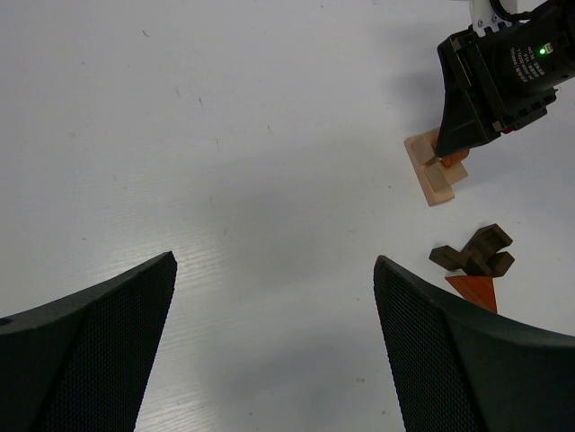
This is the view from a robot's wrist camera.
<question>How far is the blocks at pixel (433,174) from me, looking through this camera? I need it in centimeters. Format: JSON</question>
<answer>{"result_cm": 41.3}</answer>
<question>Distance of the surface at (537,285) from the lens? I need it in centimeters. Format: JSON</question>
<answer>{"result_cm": 43.7}</answer>
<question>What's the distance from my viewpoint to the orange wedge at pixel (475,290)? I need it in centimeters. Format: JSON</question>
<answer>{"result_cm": 39.1}</answer>
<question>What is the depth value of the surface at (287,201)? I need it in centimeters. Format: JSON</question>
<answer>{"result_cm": 40.1}</answer>
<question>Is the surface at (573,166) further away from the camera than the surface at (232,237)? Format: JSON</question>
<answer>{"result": true}</answer>
